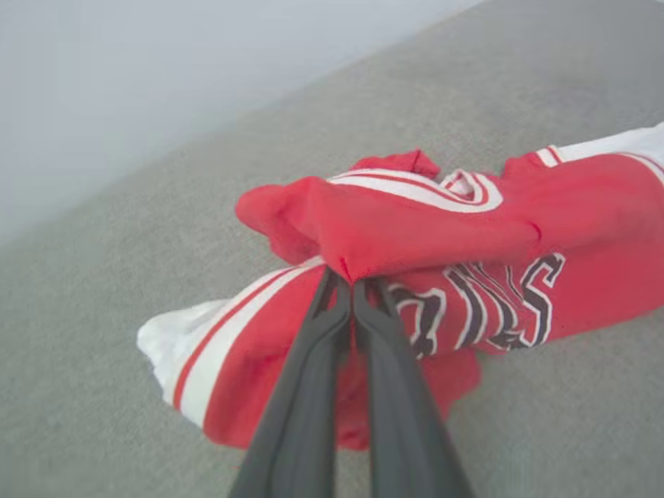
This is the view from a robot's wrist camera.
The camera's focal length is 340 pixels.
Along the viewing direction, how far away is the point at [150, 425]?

0.215 m

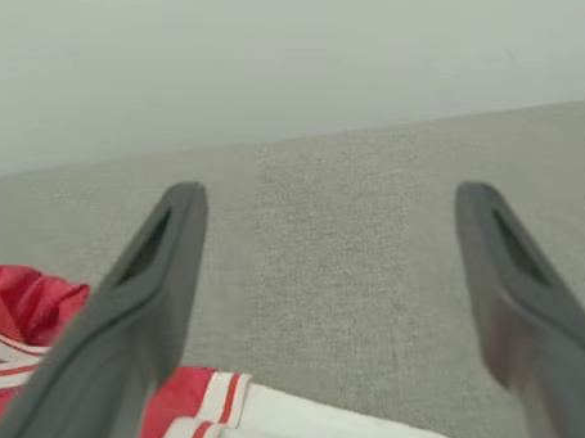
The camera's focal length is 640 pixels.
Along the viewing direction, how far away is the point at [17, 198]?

0.485 m

